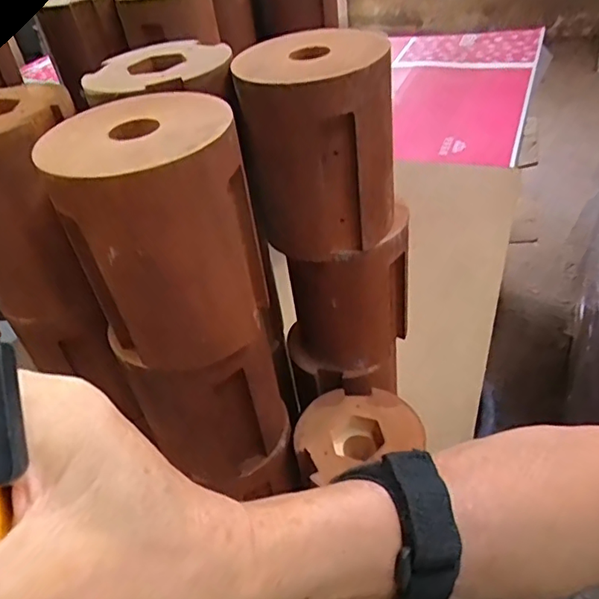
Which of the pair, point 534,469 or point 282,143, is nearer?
point 534,469

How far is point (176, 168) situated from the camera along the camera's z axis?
0.626 ft

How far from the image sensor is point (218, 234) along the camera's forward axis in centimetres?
21.9

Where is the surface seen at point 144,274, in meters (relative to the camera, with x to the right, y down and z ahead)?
(-0.062, -0.010, 0.213)

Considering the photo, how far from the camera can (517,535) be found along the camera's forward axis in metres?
0.22

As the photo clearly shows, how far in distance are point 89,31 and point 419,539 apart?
0.47 meters

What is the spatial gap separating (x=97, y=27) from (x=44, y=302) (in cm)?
28.9

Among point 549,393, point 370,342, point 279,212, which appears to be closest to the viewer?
point 279,212

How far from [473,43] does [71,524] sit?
3.623 feet

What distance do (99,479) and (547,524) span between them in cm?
18.4

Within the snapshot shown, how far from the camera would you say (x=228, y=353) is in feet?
0.84

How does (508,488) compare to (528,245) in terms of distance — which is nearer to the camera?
(508,488)

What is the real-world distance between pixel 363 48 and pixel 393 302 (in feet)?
0.52

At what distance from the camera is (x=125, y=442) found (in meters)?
0.14

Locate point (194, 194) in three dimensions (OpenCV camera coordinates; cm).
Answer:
(-4.0, -4.0, 20.2)

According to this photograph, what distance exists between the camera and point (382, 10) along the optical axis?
2335mm

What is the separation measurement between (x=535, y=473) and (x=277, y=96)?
0.664 ft

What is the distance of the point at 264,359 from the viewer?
0.30 m

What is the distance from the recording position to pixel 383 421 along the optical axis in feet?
1.10

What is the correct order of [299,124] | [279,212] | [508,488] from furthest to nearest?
[279,212] > [299,124] > [508,488]

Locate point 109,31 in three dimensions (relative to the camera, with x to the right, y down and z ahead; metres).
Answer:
(-0.162, -0.228, 0.456)

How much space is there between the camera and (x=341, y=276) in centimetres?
31.6

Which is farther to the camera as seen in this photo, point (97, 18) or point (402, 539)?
point (97, 18)
